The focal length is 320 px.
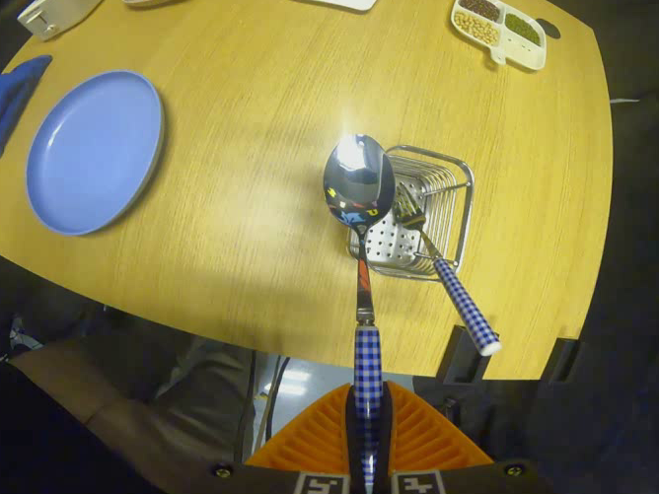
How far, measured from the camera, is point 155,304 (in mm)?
300

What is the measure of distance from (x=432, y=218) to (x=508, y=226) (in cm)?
9.9

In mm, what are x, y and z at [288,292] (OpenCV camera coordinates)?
(-41, 51, 310)

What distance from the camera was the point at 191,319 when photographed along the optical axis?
30.1 cm

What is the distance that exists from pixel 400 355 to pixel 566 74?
1.774 ft

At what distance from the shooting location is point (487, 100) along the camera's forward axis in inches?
12.39

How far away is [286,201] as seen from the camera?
30.7cm

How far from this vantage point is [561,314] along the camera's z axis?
0.33 meters

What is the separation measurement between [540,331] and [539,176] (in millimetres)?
226

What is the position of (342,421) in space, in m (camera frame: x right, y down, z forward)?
(0.003, 0.076, 0.104)

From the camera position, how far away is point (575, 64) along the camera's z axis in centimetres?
31.8

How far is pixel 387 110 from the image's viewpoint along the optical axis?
30.8 cm

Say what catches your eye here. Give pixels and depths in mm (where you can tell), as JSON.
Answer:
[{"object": "wooden table", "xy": [246, 91], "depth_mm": 296}, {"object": "spoon", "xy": [360, 189]}, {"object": "wire cutlery holder", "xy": [423, 214]}]

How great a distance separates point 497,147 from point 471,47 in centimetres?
17.2

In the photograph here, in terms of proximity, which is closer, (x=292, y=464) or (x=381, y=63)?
(x=292, y=464)

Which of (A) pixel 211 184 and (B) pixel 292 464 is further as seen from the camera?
(A) pixel 211 184

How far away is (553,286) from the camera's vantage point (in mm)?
324
